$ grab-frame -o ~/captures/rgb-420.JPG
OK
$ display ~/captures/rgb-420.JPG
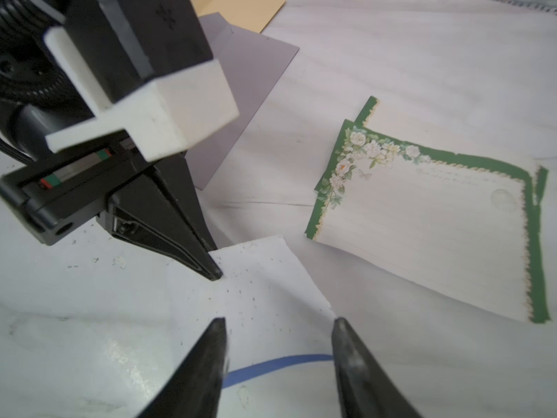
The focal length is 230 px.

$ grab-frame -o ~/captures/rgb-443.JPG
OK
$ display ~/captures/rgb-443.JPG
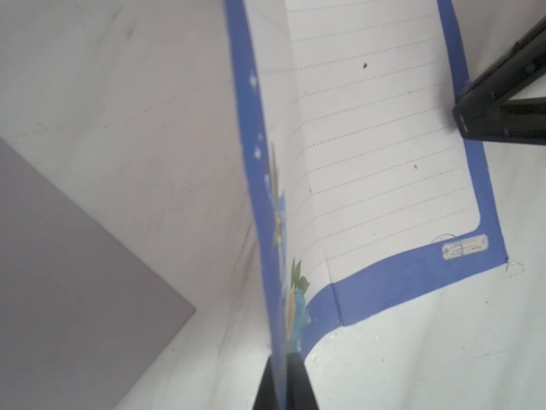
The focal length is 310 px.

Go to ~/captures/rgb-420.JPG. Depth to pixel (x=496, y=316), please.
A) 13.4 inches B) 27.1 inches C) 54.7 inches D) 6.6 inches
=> D
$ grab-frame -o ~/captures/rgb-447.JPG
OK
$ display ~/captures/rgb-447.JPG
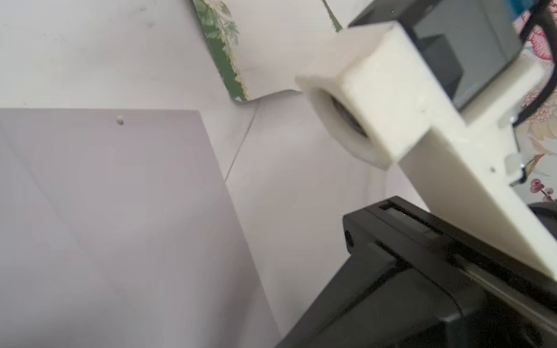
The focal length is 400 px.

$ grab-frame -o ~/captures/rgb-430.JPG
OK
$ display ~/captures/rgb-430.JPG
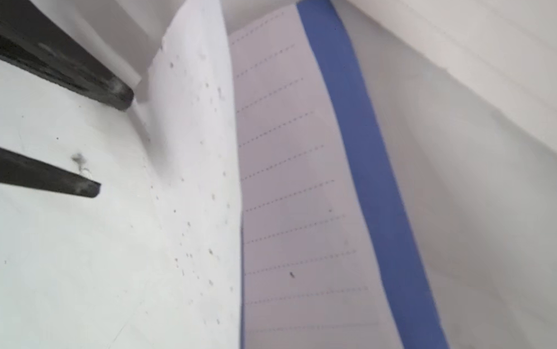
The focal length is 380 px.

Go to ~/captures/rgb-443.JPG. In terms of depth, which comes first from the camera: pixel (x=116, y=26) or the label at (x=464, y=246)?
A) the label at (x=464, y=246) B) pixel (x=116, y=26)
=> B
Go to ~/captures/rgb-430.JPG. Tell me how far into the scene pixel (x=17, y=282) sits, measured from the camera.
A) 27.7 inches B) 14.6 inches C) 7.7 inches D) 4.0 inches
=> C
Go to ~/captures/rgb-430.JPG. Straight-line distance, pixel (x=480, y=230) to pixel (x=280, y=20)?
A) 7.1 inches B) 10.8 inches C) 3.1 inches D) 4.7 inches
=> C
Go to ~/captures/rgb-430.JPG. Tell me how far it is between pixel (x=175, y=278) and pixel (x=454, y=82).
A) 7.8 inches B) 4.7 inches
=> B
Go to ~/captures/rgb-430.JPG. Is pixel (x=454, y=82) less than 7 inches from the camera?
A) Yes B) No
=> A
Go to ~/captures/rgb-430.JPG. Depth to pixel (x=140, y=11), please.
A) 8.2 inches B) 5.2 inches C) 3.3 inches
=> B
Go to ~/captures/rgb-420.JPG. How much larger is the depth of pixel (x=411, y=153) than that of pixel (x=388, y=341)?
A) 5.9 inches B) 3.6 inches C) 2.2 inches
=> C
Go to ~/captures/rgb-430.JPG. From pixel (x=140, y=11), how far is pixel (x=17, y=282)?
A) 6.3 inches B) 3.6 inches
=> A
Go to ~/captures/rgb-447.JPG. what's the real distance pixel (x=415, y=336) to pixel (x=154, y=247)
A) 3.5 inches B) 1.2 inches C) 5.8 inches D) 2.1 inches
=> A
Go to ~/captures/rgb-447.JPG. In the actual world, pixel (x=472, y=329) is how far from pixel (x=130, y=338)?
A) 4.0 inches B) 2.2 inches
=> A
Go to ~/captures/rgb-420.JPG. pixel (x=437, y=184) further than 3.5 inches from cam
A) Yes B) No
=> A
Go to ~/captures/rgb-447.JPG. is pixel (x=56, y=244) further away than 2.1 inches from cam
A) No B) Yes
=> B
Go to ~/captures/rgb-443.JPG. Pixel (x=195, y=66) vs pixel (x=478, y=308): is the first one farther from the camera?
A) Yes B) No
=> B
